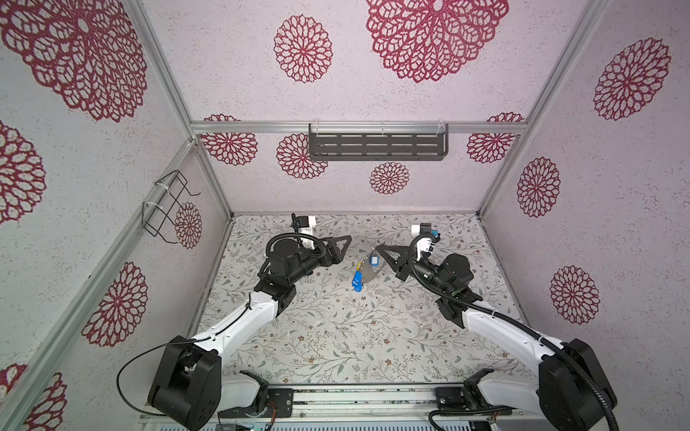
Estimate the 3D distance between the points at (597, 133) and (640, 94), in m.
0.117
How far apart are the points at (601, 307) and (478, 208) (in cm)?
64.8
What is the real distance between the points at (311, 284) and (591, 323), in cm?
85.5
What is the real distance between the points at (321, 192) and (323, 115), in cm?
34.6
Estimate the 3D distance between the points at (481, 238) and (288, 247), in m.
0.897
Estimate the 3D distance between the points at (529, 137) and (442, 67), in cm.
42.5
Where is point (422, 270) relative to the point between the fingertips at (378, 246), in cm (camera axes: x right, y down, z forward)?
10.1, 5.7, -5.6
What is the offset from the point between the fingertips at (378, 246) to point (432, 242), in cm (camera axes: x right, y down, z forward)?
12.5, -1.1, -5.7
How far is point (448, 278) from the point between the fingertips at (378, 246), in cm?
19.4
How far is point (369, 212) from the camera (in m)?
1.264
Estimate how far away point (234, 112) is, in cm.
92.0
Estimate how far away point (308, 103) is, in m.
0.902
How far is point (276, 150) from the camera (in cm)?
103.4
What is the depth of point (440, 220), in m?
1.220
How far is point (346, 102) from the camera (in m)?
0.899
